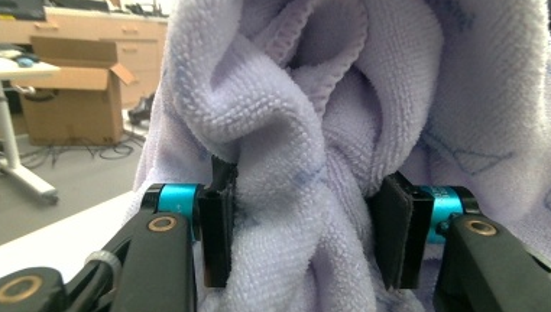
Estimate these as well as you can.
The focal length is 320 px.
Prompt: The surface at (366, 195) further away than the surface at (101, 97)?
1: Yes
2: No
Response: 2

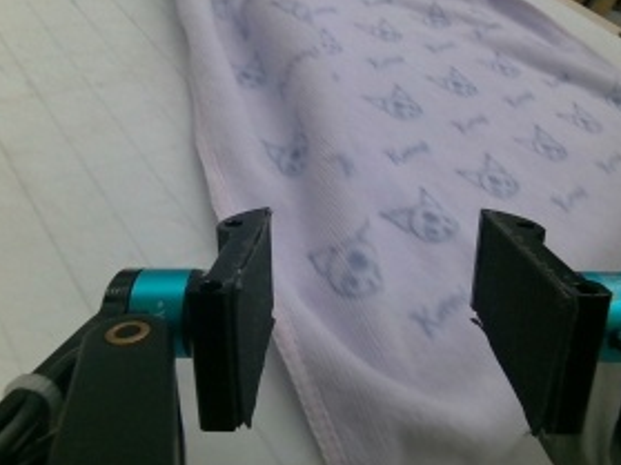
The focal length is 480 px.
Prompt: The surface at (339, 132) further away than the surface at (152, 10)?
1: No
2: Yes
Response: 1

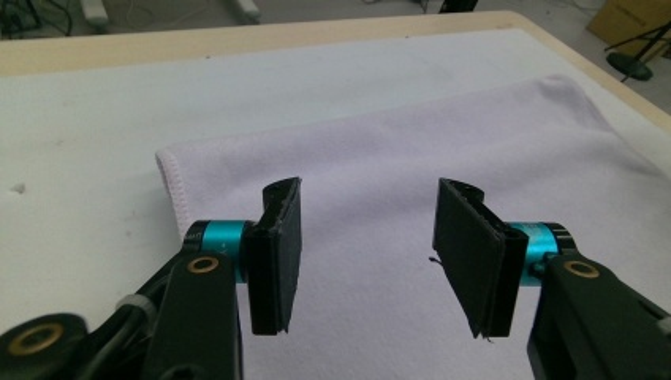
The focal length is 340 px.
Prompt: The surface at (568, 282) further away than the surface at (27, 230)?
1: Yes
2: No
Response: 2

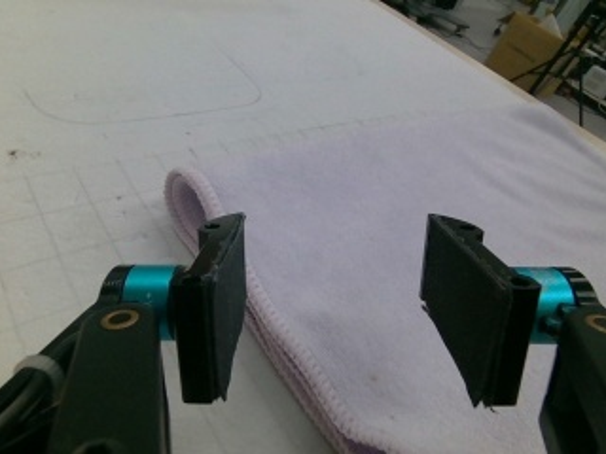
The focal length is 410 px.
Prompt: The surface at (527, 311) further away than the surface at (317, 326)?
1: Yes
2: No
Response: 2

